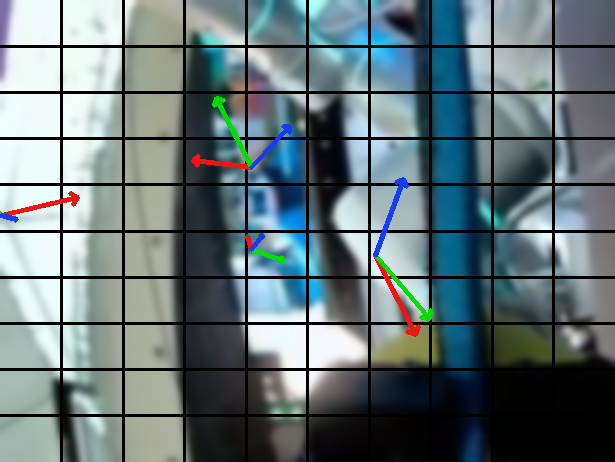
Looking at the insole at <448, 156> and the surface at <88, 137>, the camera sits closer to the insole at <448, 156>.
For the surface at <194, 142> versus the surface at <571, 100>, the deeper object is the surface at <194, 142>.
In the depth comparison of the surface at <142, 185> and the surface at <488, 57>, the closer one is the surface at <488, 57>.
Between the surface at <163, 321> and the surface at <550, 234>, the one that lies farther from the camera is the surface at <163, 321>.
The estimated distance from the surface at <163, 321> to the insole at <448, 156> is 6.15m.
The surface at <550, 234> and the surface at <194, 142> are 4.73m apart.
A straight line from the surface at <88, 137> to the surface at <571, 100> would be 5.61m long.
